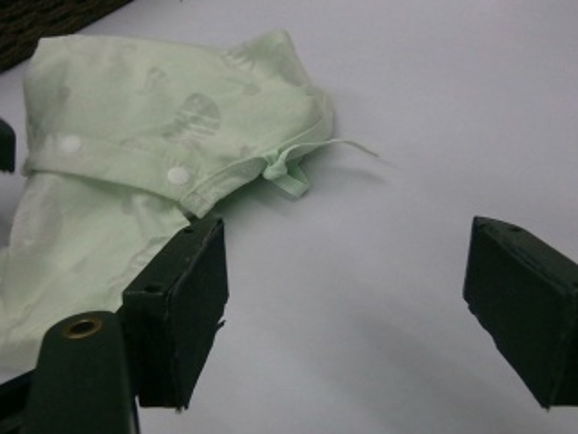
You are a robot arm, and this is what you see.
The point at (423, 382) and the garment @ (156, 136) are 14.8 cm apart.
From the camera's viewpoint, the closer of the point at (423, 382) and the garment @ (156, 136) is the point at (423, 382).
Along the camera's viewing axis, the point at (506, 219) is 16.2 cm out.
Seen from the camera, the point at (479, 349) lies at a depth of 13.3 cm.
